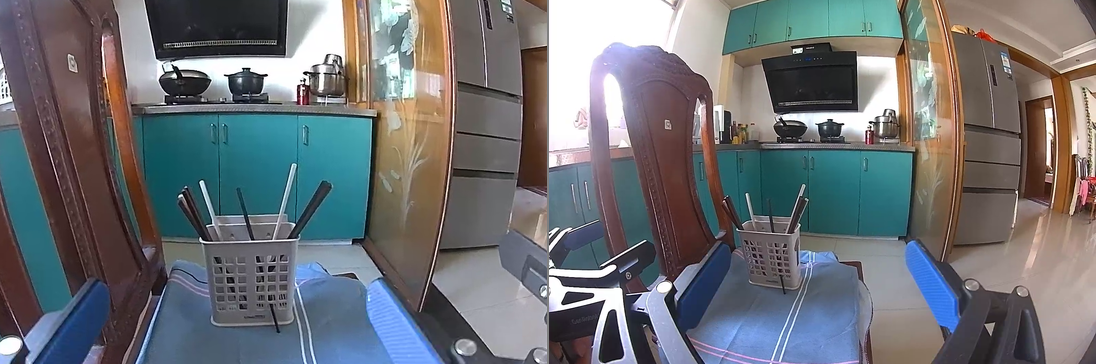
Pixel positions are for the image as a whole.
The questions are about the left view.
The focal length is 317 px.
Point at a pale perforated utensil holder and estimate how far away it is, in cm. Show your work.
Pixel: (251, 282)
Edges: (207, 271), (295, 269)
Span in pixels = sqrt((295 - 207)^2 + (271 - 269)^2) = 88 px
True span: about 13.3 cm
Depth = focal length * true span / span in pixels = 317 * 13.3 / 88 = 47.9 cm
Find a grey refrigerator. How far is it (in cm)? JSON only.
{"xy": [482, 107], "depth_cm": 137.4}
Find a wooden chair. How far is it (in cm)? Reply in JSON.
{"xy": [45, 91], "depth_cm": 27.5}
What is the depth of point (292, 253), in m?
0.452
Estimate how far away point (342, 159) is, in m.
1.681
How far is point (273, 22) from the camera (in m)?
1.843
